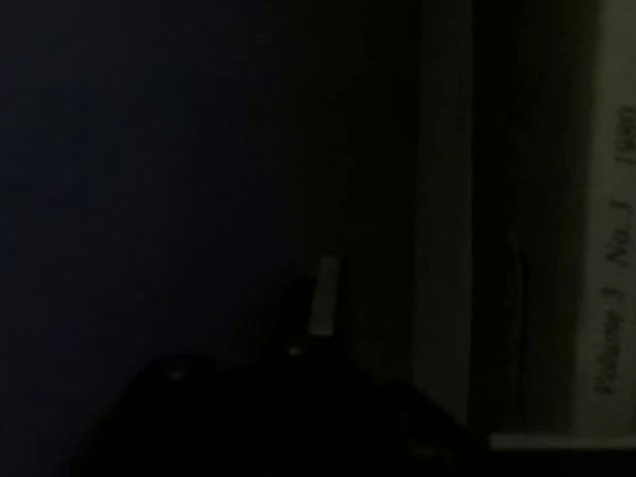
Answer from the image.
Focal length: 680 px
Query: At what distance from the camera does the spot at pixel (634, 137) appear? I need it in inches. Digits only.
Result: 5.8
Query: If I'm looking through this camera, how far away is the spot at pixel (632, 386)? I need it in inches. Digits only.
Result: 6.3
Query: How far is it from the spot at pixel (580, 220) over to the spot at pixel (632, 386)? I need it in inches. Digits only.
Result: 1.7
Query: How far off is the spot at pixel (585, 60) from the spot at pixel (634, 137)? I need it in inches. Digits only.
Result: 0.8
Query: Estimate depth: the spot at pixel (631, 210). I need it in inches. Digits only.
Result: 6.0
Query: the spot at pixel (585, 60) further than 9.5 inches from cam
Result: No
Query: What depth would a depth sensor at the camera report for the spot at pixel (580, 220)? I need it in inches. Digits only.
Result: 6.1
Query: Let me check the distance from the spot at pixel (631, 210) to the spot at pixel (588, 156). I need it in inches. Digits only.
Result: 0.6
